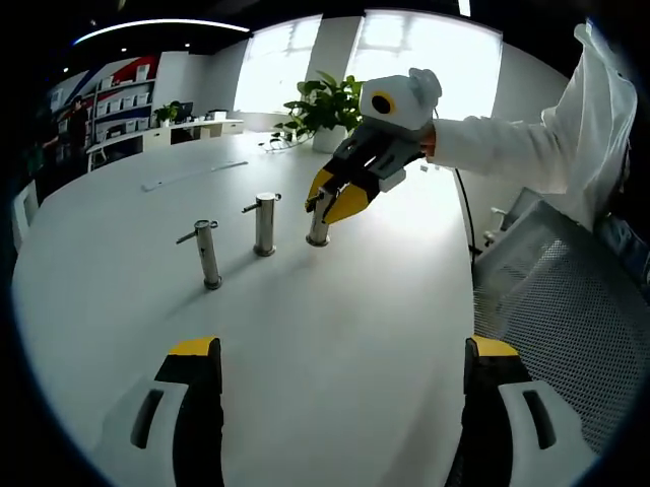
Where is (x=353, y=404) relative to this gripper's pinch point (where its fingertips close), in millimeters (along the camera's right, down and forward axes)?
(7, 46, 0)

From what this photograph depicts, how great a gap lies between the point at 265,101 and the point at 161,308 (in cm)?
380.5

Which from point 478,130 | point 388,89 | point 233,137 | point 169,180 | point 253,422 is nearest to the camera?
point 253,422

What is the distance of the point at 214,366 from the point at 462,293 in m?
0.269

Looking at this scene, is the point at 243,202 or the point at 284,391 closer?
the point at 284,391

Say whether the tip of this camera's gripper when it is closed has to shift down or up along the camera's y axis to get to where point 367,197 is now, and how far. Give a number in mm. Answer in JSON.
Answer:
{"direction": "up", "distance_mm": 107}

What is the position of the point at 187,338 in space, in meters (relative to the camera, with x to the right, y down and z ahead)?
(-0.114, 0.069, 0.122)

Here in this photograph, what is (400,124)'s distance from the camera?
0.189 m

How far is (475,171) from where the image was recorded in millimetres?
242

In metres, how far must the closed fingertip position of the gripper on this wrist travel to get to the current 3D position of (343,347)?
0.042

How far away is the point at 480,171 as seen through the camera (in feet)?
0.783

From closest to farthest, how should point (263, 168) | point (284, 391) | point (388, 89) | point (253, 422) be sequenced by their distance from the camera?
1. point (253, 422)
2. point (284, 391)
3. point (388, 89)
4. point (263, 168)

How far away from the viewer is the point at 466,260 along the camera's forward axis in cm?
31.6

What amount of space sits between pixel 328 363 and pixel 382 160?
7.67 inches

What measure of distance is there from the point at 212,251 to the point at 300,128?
704mm

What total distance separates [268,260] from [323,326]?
95 millimetres

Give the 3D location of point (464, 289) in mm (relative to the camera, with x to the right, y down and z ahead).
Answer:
(166, 56, 245)

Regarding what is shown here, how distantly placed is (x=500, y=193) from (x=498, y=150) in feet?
7.453

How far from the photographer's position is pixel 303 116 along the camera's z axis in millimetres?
744

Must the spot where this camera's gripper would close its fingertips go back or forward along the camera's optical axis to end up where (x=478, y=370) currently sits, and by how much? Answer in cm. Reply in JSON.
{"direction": "back", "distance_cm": 4.9}

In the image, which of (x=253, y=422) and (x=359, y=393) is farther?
(x=359, y=393)

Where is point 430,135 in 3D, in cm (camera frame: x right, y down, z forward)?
(11.1, -13.6, 21.9)

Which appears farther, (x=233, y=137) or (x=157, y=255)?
(x=233, y=137)

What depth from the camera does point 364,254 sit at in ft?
0.872

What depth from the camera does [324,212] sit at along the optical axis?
0.210m

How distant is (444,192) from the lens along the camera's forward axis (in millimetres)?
726

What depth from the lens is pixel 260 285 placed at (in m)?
0.187
